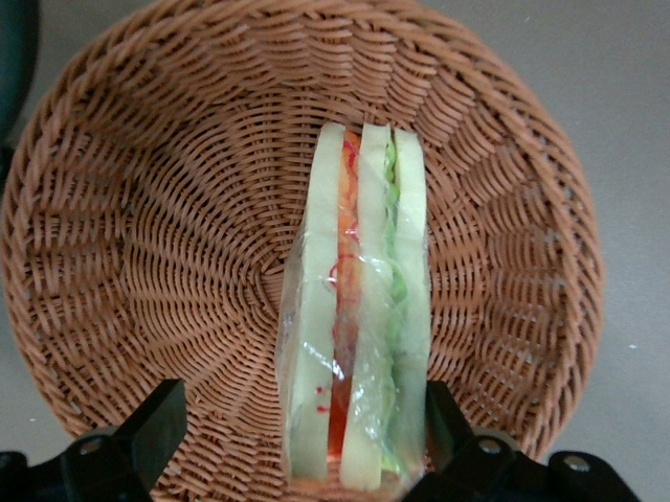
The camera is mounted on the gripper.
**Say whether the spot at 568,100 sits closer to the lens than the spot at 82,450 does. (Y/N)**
N.

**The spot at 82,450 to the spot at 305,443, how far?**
About 0.061 m.

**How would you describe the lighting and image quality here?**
The lighting is fairly dim and the image looks a little soft and grainy.

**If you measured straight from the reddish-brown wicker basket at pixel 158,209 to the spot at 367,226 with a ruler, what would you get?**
Approximately 0.136 m.

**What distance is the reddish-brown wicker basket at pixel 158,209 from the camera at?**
Roughly 0.231 m from the viewpoint.

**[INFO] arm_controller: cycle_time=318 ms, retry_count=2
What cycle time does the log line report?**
318 ms

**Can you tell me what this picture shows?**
A plastic-wrapped sandwich lies in a round wicker basket on a grey surface, with black gripper fingers at the bottom of the view.

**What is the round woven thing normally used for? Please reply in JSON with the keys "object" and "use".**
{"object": "wicker basket", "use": "holding or carrying items such as food"}

